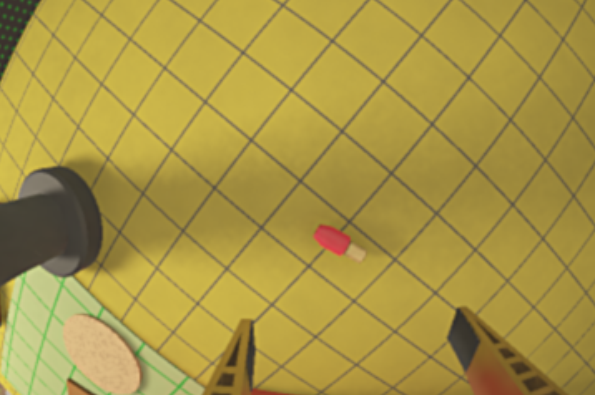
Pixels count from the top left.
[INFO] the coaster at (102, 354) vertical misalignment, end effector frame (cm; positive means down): 13
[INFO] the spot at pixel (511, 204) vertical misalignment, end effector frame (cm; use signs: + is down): -2
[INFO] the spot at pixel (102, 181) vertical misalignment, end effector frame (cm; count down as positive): -2
